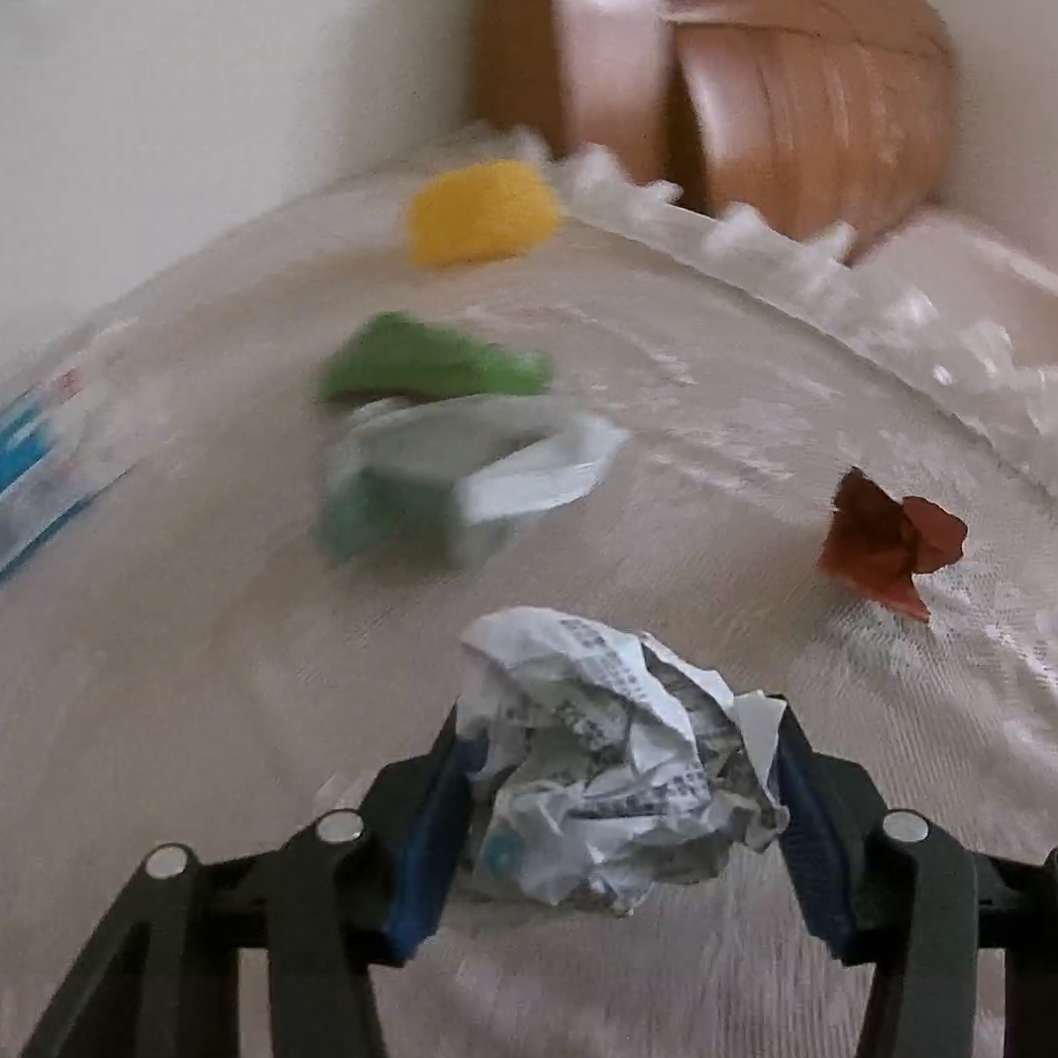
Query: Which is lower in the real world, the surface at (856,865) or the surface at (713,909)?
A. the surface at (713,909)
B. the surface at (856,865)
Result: A
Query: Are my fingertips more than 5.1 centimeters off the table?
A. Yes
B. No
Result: B
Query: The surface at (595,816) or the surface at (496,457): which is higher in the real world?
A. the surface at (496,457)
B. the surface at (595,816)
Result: B
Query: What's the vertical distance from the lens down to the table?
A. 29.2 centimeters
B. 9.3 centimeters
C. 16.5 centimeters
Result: C
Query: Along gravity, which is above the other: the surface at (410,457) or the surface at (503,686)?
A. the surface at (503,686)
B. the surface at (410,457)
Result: A
